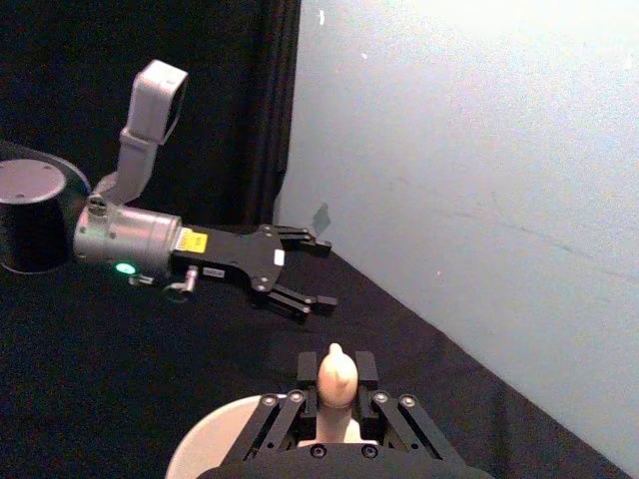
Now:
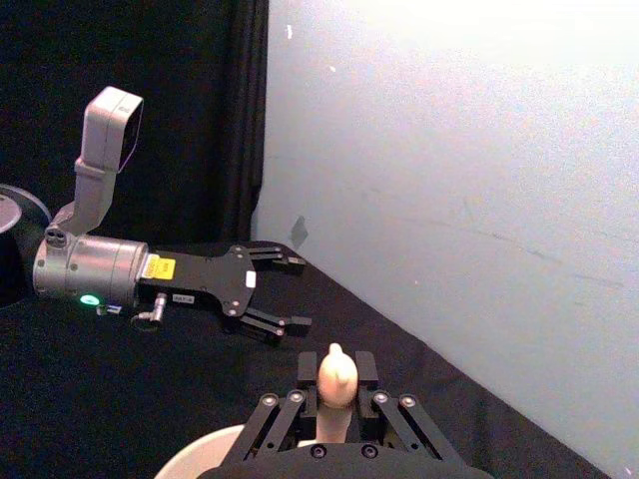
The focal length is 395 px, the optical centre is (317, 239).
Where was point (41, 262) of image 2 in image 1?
[82, 229]
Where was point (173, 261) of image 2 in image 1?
[205, 236]
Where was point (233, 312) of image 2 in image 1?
[261, 288]
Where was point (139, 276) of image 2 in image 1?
[173, 248]
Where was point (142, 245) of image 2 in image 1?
[176, 219]
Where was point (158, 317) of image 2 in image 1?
[189, 288]
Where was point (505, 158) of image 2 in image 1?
[538, 150]
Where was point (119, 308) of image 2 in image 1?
[151, 279]
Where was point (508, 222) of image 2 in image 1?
[537, 215]
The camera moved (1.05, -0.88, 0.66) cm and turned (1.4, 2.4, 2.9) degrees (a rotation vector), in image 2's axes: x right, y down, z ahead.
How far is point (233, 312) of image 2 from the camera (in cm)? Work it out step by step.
In image 1: (261, 288)
Lens distortion: small
Without the rotation = (261, 288) rotated by (-1.4, -2.4, -2.9) degrees = (247, 301)
Disparity in x = 247 − 233 = 14 px
Pixels from centre = 247 − 317 = -70 px
Depth = (focal length × move right − pixels from centre × move ahead) / disparity = (395 × 1.05 − (-70) × 0.66) / 14 = (414.75 − (-46.2)) / 14 = 460.95 / 14 = 32.9 cm
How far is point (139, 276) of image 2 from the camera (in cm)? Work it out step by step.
In image 1: (173, 248)
Lens distortion: small
Without the rotation = (173, 248) rotated by (-1.4, -2.4, -2.9) degrees = (155, 266)
Disparity in x = 155 − 139 = 16 px
Pixels from centre = 155 − 317 = -162 px
Depth = (focal length × move right − pixels from centre × move ahead) / disparity = (395 × 1.05 − (-162) × 0.66) / 16 = (414.75 − (-106.92)) / 16 = 521.67 / 16 = 32.6 cm
